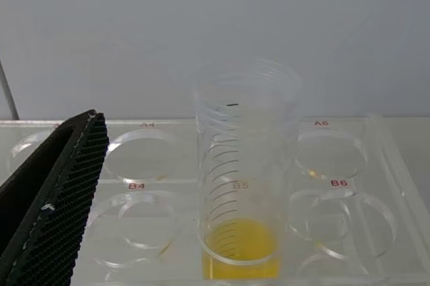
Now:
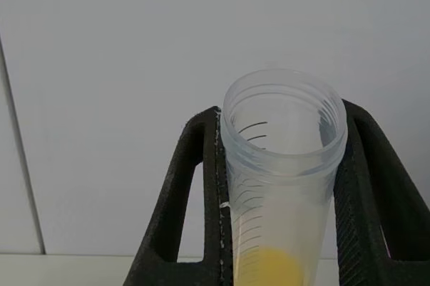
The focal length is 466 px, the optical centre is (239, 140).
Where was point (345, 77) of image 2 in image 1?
out of view
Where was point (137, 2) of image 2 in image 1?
out of view
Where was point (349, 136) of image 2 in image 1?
on the gripper
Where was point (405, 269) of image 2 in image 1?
on the gripper
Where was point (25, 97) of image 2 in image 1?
out of view
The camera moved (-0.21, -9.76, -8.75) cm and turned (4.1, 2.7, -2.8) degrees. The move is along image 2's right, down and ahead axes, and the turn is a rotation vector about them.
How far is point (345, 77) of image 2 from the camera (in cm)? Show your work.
Match in image 1: out of view, so can't triangulate
Depth by eye ≈ 31.2 cm
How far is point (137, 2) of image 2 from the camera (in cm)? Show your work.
Match in image 1: out of view, so can't triangulate
Depth by eye ≈ 27.4 cm
